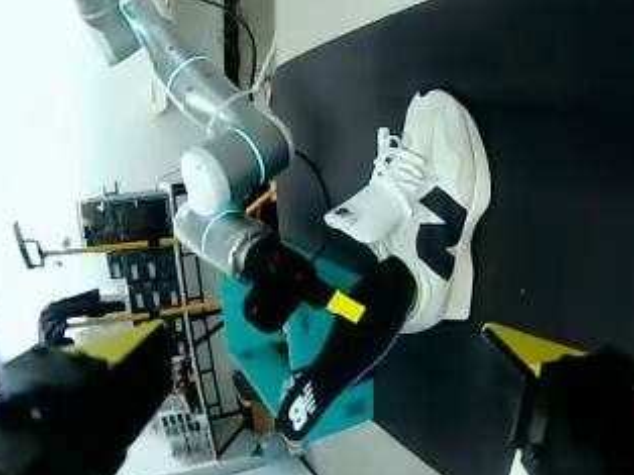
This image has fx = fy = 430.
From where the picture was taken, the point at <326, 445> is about 2.93 m away.
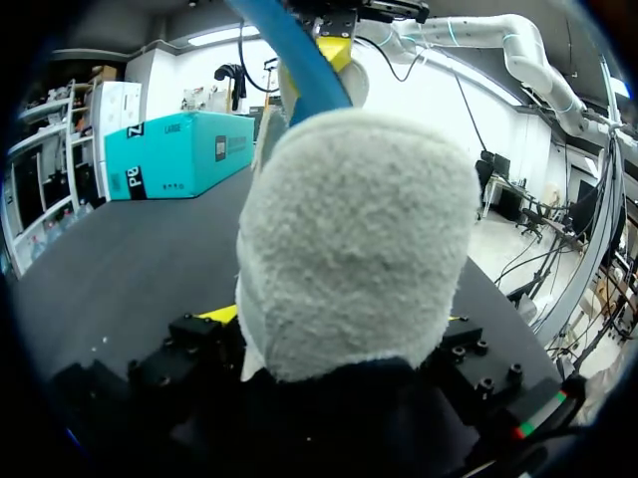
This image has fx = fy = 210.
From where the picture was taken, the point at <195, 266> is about 0.16 m away.
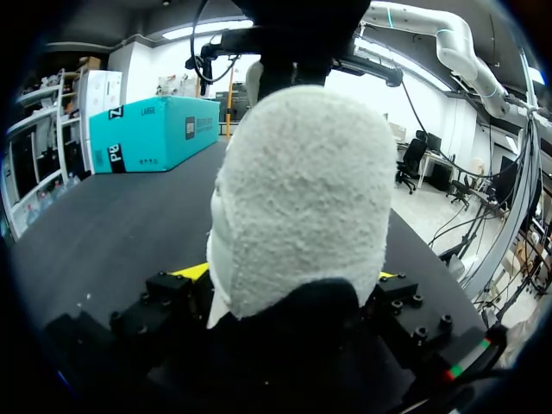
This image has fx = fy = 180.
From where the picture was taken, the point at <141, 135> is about 0.27 m away.
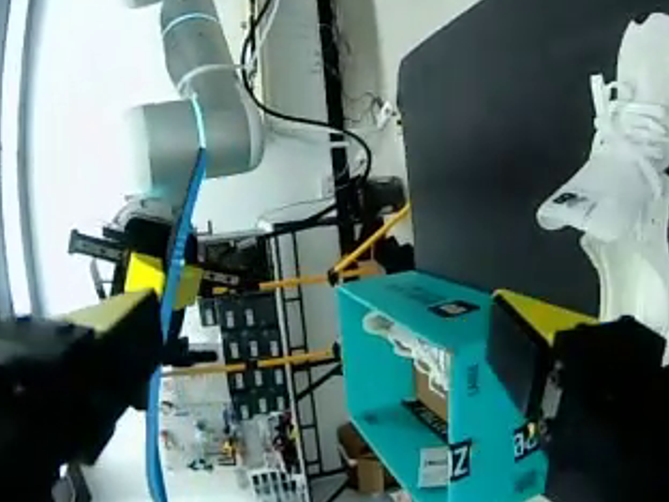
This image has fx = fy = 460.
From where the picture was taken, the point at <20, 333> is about 0.07 m away.
